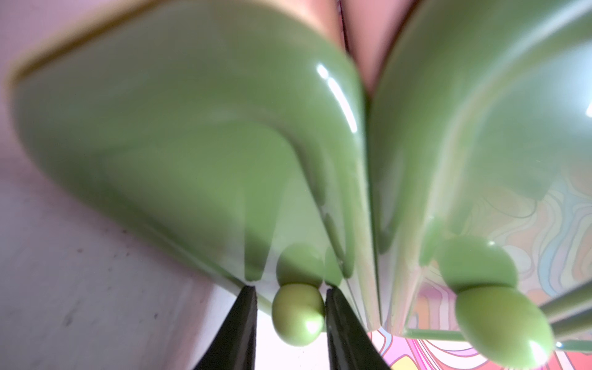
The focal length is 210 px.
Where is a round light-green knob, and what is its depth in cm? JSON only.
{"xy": [299, 305], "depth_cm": 8.7}
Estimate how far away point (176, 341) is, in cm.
7.8
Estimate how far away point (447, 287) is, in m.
0.080
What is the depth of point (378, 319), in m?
0.122
